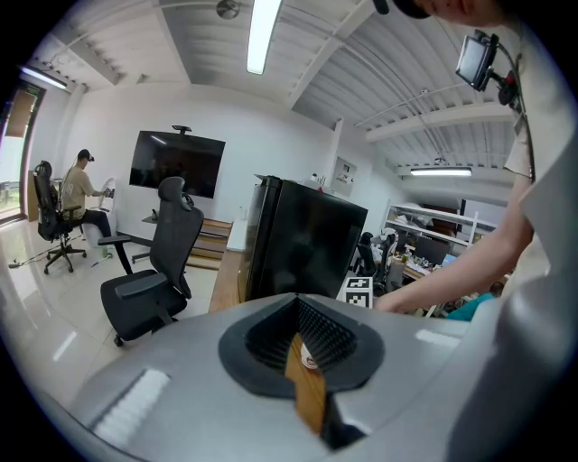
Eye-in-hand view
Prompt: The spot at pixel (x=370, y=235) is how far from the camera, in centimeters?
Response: 226.4 cm

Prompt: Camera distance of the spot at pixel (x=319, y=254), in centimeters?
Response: 43.3 cm

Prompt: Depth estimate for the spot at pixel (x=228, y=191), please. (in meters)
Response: 1.845 m

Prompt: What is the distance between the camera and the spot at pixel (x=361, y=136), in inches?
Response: 83.2 in

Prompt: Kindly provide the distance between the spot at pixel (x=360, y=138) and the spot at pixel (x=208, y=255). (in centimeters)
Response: 329.9 cm

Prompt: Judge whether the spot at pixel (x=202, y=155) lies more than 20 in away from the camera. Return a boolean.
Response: true

